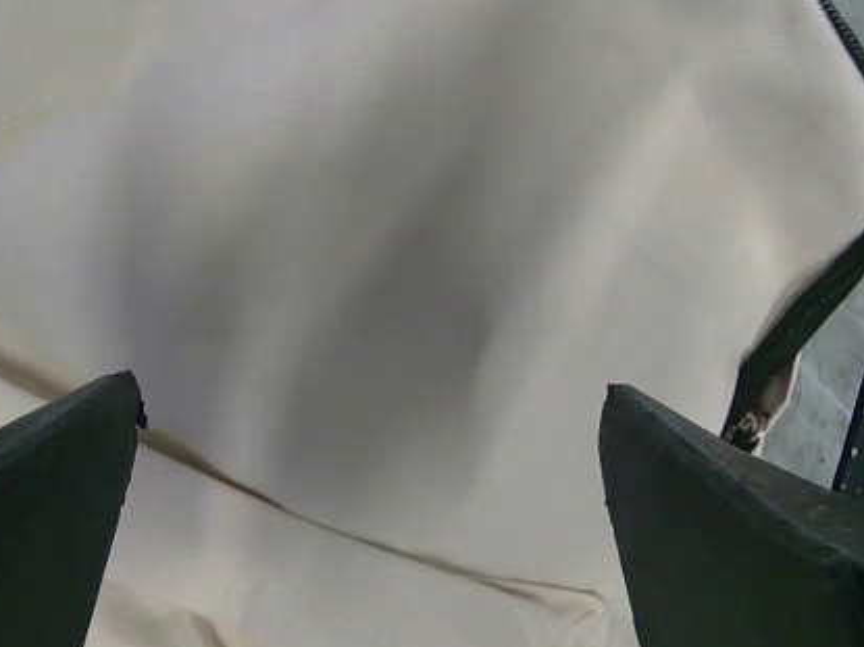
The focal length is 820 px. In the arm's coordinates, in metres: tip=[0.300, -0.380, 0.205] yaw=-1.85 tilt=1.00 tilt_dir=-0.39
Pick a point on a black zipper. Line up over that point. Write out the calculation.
Black zipper: pixel (769, 358)
Where the gripper would land: (340, 396)
Gap right in the image ≈ 0.113 m
Gap up in the image ≈ 0.012 m
Image right, in the arm's axes = (cos(yaw), sin(yaw)) = (cos(-1.85), sin(-1.85)) = (-0.276, -0.961)
Image up, in the arm's axes = (-sin(yaw), cos(yaw)) = (0.961, -0.276)
Move = gap right × image right + gap up × image up = 0.113 × (-0.276, -0.961) + 0.012 × (0.961, -0.276) = (-0.020, -0.112) m
Target = tip + move = (0.300, -0.380) + (-0.020, -0.112) = (0.280, -0.492) m
Length of the move = √((-0.020)² + (-0.112)²) = 0.114 m
Already lined up (within 0.02 m)? 0.114 ≥ 0.02, so no
